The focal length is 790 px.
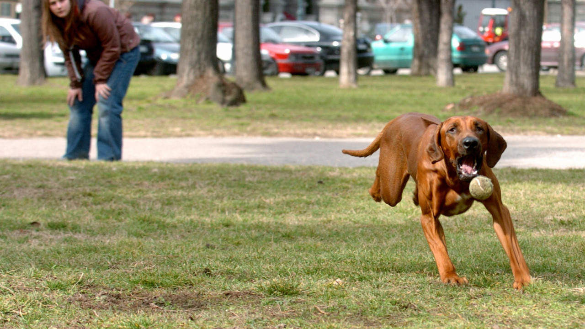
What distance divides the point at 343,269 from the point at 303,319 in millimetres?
870

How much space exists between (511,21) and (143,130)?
612 centimetres

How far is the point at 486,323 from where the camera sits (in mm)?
3314

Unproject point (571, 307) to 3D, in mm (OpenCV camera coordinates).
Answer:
(1220, 628, 3482)

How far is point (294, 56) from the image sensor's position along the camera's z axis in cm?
2508

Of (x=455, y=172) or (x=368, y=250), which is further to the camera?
(x=368, y=250)

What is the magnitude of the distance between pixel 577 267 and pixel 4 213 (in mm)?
3980

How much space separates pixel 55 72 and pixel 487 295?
21.5 meters

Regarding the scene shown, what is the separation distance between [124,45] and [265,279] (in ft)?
15.4

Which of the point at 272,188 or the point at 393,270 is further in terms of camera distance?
the point at 272,188

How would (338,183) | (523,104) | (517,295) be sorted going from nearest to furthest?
(517,295) → (338,183) → (523,104)

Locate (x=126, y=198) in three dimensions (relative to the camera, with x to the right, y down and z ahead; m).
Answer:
(-1.35, 0.28, 6.46)

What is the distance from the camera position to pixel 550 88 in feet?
62.7

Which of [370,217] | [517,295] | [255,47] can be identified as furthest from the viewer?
[255,47]

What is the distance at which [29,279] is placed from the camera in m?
3.91

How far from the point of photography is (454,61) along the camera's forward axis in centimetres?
2877

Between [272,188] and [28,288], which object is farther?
[272,188]

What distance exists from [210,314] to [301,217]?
2538 mm

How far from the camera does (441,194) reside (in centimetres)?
383

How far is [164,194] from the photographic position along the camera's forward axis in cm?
661

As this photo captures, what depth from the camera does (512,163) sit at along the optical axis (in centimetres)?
830

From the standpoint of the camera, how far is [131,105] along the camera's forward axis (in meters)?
14.7

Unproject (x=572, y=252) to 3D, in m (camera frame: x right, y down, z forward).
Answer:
(1.64, 0.51, 4.64)
